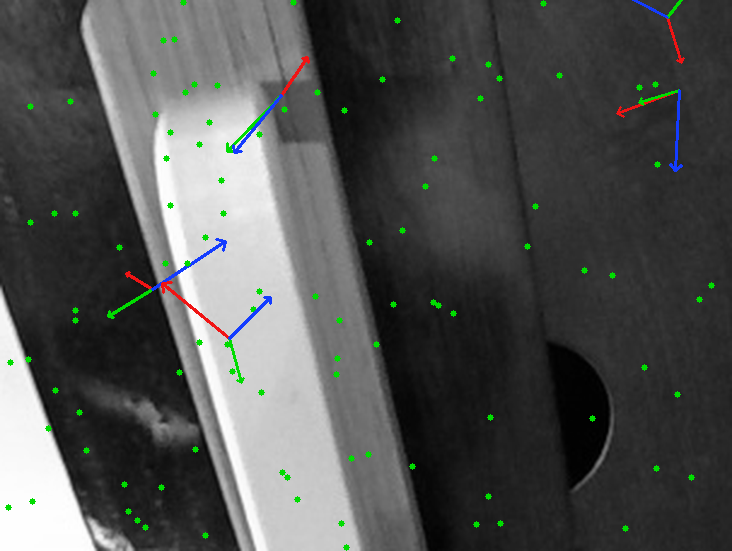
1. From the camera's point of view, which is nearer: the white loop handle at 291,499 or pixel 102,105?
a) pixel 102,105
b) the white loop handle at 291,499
b
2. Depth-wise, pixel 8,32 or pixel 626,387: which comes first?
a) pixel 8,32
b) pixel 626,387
a
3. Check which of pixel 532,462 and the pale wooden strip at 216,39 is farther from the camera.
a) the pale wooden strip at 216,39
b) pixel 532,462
b
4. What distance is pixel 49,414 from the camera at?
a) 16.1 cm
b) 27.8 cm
a
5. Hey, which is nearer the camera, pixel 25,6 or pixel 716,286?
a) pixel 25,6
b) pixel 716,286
a
